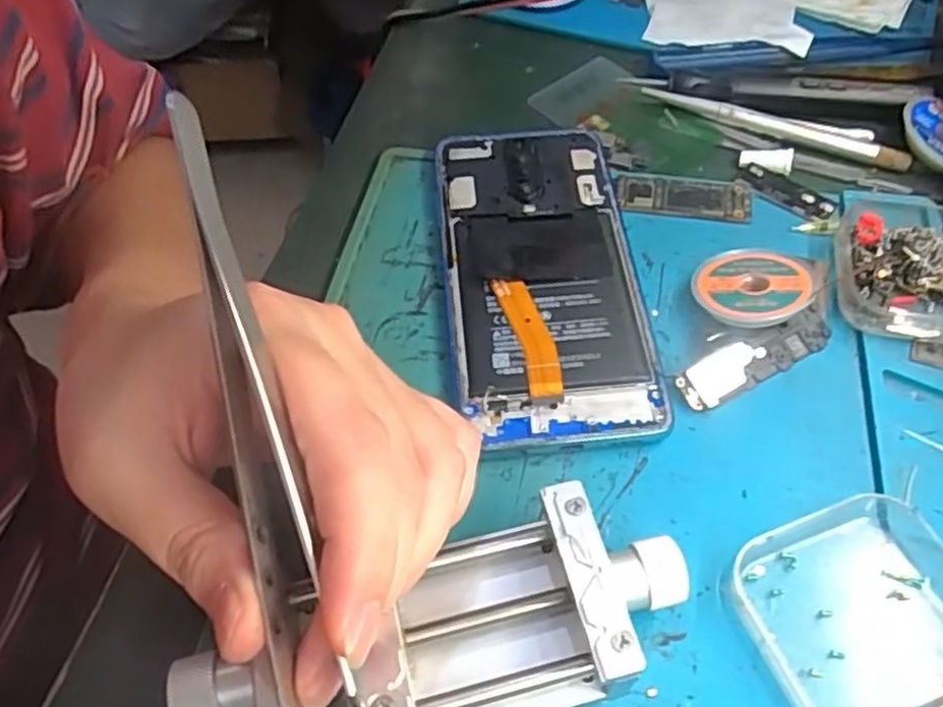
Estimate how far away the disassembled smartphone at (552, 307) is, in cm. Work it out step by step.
Edges: (536, 130), (568, 443)
Physical size across the line of sight ~ 12.5 cm
Apparent size = sqrt((568 - 536)**2 + (443 - 130)**2) = 315 px
Focal length ~ 710 px
Distance = focal length * physical size / apparent size = 710 * 12.5 / 315 = 28.2 cm
